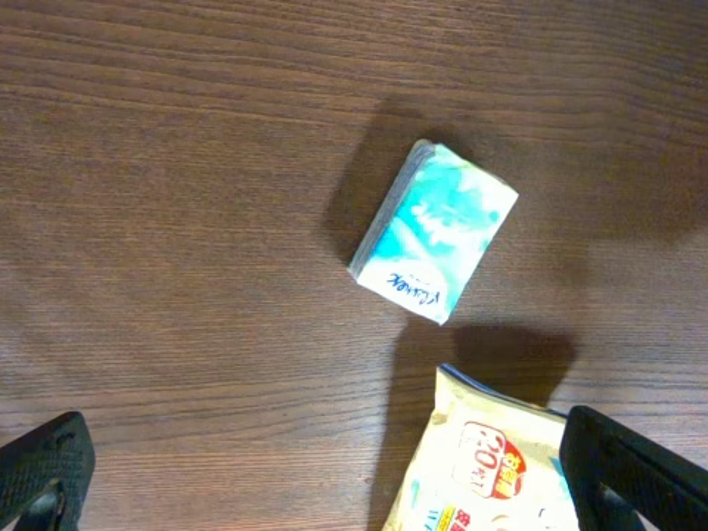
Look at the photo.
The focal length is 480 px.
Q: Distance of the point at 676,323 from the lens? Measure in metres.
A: 0.31 m
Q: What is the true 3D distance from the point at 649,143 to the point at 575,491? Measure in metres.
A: 0.24 m
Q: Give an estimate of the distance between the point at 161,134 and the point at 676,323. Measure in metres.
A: 0.32 m
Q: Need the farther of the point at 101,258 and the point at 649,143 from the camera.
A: The point at 649,143
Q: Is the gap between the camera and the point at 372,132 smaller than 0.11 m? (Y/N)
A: N
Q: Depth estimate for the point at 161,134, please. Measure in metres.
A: 0.22 m
